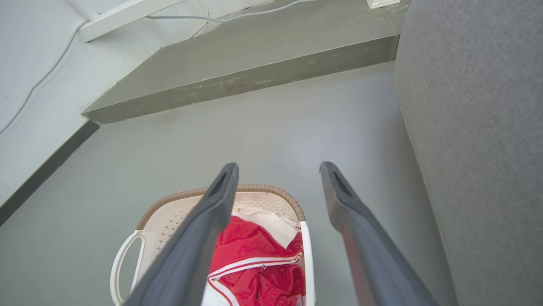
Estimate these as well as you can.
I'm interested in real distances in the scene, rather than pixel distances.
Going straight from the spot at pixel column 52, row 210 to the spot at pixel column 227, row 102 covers 28 in.
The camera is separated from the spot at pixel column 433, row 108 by 9 in.
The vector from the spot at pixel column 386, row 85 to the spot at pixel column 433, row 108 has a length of 12 in.
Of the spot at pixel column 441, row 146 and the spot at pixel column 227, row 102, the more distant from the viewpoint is the spot at pixel column 227, row 102.
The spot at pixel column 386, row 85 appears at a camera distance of 20 in.
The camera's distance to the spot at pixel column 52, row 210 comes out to 27 in.
